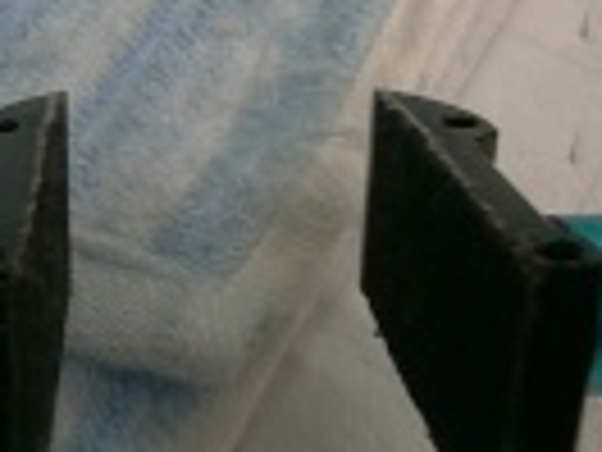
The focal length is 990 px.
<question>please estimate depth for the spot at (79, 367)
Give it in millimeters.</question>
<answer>Roughly 115 mm</answer>
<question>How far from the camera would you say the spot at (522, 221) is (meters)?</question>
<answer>Roughly 0.078 m</answer>
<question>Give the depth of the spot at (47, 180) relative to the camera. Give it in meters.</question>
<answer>Roughly 0.087 m</answer>
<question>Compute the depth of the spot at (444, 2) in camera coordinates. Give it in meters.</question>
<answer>Roughly 0.141 m</answer>
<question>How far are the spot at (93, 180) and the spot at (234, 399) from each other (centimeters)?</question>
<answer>Roughly 3.2 cm</answer>
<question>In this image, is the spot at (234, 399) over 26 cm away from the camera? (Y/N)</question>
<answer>N</answer>
